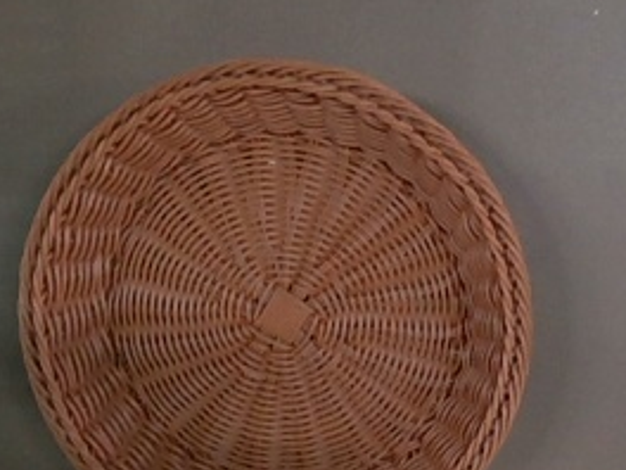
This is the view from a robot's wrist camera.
What's the distance to the spot at (380, 103) from the camera position? Reply in plain English.
From the viewpoint of this photo, the spot at (380, 103) is 0.515 meters away.

What depth would a depth sensor at the camera report for the spot at (475, 81)? Reply in plain English.
Looking through the camera, the spot at (475, 81) is about 0.556 meters away.

Tell me the distance from the viewpoint to the spot at (397, 423). Reply in plain English.
Along the camera's viewing axis, the spot at (397, 423) is 0.563 meters out.

In this picture, how far from the camera is the spot at (245, 411)? Reply in plain English.
The spot at (245, 411) lies at roughly 0.581 meters from the camera.

